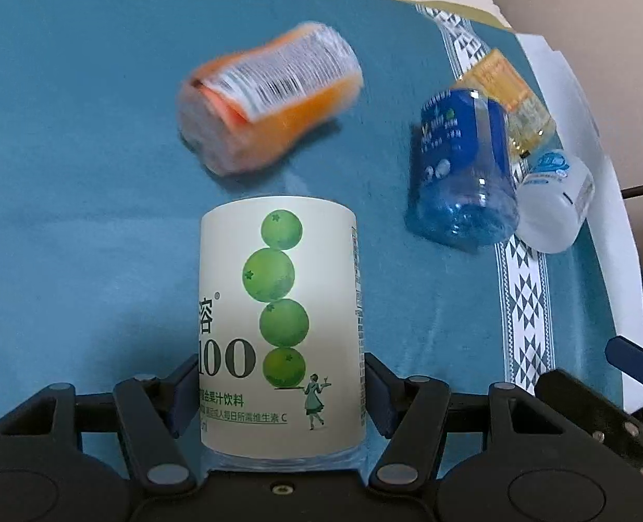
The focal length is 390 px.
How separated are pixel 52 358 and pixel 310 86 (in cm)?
18.7

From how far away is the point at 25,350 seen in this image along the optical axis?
0.150 metres

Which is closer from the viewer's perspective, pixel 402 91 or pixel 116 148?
pixel 116 148

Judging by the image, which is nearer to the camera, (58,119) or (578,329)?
(58,119)

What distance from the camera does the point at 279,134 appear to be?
0.177 meters

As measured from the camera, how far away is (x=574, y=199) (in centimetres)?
24.3

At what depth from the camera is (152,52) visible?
204 mm

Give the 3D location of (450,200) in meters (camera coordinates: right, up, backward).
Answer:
(0.073, 0.034, -0.207)

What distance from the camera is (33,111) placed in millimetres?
169

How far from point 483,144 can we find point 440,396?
16.9 centimetres

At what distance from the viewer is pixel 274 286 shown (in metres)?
0.110

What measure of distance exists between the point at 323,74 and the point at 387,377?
0.145 m

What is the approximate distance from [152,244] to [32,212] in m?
0.072

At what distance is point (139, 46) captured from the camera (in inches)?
7.93

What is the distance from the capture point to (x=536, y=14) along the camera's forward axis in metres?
0.721

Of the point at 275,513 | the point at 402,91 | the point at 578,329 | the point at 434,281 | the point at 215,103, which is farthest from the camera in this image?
the point at 578,329

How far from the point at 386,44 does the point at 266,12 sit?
0.330 ft

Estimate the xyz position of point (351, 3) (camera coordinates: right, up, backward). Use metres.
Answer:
(0.031, 0.220, -0.280)

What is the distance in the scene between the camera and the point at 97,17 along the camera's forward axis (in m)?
0.193

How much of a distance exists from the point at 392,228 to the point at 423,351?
0.081 metres

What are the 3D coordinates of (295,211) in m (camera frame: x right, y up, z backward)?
(-0.008, 0.015, -0.116)

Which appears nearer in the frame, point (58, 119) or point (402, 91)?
point (58, 119)

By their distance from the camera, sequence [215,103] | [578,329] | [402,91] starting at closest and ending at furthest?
[215,103]
[402,91]
[578,329]
